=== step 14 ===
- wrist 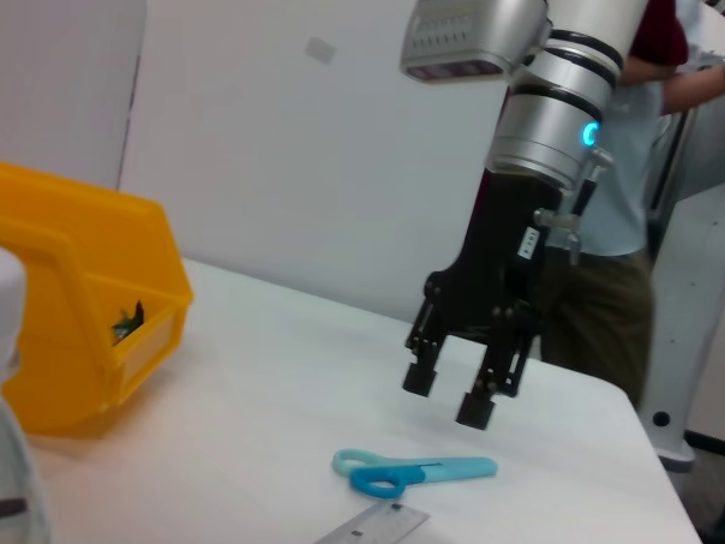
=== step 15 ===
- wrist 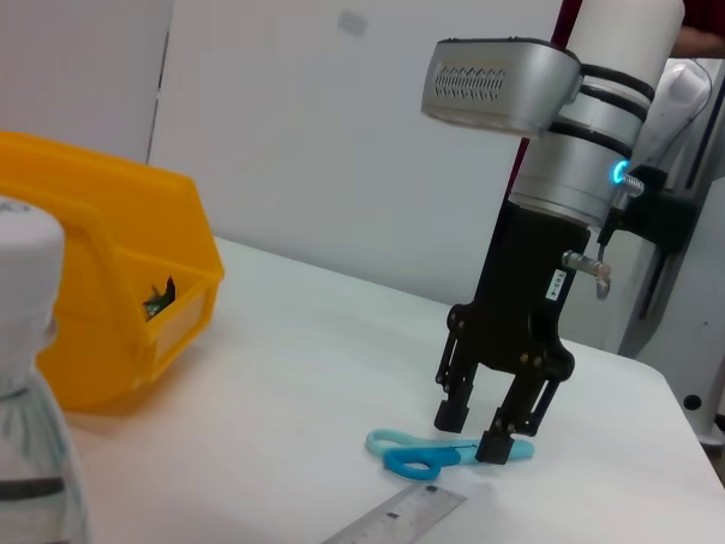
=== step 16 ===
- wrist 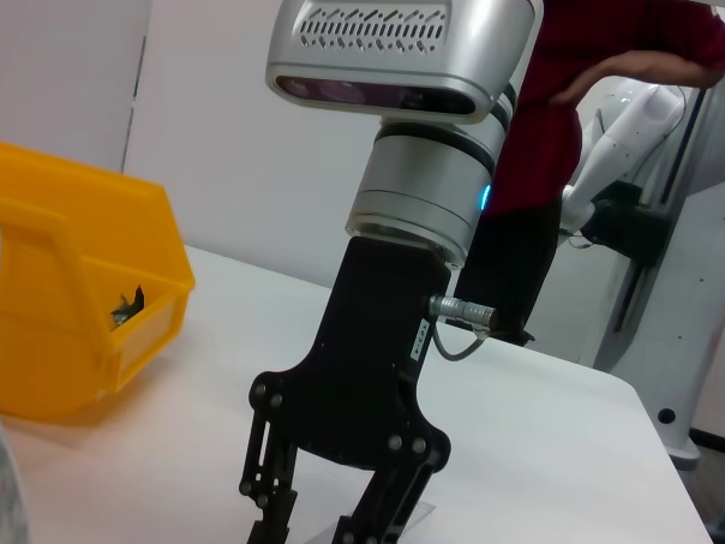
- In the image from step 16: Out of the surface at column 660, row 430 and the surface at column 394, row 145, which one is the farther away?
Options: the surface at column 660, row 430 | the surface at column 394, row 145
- the surface at column 660, row 430
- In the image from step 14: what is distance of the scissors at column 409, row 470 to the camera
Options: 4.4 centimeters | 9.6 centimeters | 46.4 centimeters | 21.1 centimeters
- 46.4 centimeters
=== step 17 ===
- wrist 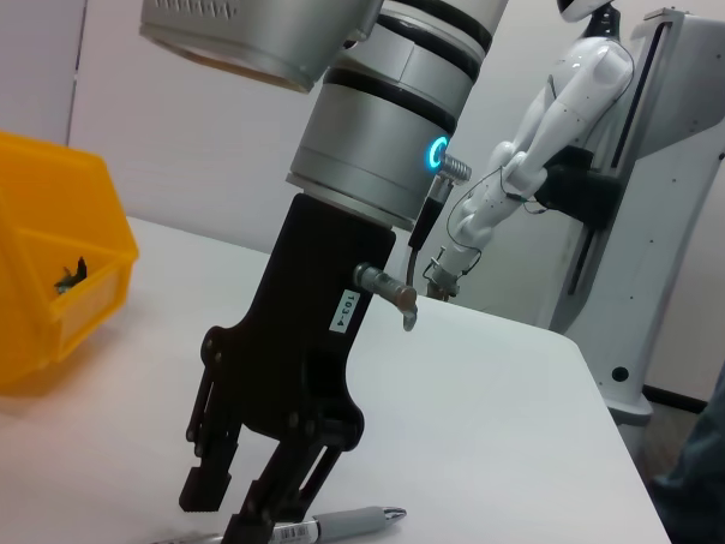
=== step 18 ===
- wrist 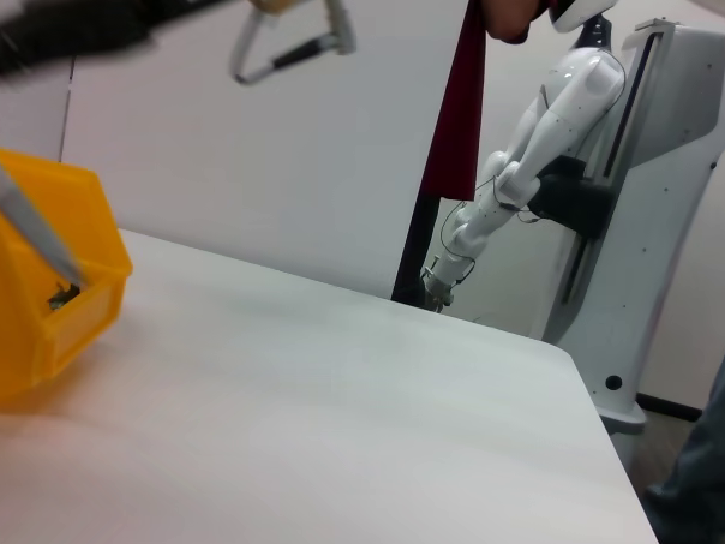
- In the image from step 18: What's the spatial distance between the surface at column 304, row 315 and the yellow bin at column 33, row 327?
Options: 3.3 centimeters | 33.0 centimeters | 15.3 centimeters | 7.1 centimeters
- 33.0 centimeters
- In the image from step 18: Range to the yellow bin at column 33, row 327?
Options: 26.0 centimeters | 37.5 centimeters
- 37.5 centimeters
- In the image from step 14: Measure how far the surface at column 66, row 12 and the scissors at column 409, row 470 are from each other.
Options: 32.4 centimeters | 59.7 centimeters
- 59.7 centimeters
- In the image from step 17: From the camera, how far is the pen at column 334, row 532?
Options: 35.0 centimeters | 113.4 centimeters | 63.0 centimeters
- 35.0 centimeters
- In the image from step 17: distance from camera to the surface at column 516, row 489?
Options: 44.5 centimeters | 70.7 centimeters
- 44.5 centimeters
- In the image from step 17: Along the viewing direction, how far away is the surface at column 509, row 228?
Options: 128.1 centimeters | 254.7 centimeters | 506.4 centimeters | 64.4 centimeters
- 254.7 centimeters
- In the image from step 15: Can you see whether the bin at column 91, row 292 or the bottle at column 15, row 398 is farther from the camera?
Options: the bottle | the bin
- the bin
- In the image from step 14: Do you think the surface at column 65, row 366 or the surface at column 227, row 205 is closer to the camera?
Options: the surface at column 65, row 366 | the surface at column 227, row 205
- the surface at column 65, row 366
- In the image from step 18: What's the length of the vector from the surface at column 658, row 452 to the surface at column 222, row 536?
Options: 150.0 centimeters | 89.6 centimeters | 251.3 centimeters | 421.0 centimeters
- 251.3 centimeters
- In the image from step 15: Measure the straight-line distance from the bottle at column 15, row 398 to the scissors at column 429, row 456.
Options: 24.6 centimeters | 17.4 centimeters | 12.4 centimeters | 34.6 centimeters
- 34.6 centimeters
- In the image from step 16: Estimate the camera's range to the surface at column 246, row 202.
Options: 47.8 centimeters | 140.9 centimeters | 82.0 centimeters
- 82.0 centimeters
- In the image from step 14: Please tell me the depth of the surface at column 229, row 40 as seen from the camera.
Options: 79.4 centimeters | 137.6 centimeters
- 79.4 centimeters
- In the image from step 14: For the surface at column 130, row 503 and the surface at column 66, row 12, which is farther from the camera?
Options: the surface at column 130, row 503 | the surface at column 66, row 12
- the surface at column 66, row 12
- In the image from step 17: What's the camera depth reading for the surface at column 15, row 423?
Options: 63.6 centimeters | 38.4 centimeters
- 38.4 centimeters
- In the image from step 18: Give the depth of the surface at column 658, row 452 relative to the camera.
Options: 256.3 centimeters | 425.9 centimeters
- 256.3 centimeters
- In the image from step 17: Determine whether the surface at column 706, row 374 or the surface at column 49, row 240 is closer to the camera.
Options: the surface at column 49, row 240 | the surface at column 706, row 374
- the surface at column 49, row 240
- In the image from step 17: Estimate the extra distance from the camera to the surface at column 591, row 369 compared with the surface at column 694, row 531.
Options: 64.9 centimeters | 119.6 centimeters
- 64.9 centimeters
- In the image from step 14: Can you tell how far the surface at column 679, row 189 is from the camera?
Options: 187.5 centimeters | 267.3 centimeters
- 187.5 centimeters
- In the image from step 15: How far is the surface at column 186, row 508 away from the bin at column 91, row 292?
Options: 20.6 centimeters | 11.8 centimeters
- 11.8 centimeters
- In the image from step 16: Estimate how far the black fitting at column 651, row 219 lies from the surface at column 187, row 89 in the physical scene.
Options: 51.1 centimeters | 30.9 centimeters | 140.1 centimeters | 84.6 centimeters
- 140.1 centimeters
